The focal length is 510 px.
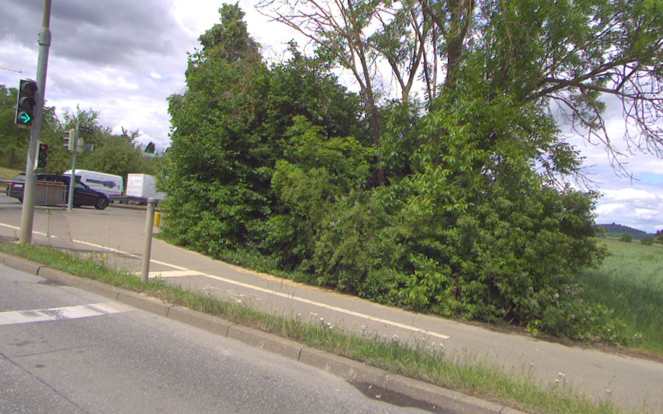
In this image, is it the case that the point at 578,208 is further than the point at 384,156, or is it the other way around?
the point at 384,156

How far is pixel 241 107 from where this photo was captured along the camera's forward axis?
15.2 meters

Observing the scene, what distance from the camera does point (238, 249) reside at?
13.3m

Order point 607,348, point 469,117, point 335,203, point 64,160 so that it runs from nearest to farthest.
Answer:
point 607,348, point 469,117, point 335,203, point 64,160

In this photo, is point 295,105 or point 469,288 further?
point 295,105

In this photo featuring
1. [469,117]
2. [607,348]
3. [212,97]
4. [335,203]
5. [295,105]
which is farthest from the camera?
[212,97]

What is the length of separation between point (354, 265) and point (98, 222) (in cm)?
1164

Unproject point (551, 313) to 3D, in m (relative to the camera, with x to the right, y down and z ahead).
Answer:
(4.00, 1.87, 9.08)

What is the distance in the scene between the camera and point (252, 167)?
1409 cm

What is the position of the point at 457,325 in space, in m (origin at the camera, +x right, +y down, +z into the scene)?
(2.36, 2.12, 9.36)

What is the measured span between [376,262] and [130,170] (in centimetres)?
4241

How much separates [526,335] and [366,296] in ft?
10.7

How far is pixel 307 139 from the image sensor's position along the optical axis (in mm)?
11700

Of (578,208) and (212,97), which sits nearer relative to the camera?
(578,208)

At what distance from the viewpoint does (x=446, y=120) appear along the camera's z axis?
36.5 feet

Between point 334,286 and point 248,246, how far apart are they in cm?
297

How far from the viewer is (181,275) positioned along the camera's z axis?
10.1 m

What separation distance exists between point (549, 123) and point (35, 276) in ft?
35.4

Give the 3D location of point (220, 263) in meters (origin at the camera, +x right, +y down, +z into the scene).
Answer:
(-2.78, 1.36, 12.82)

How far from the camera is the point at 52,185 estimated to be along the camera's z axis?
21335 millimetres

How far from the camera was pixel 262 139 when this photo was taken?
48.1 feet

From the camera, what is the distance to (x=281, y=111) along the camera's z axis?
13589 millimetres

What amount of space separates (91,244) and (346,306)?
673cm
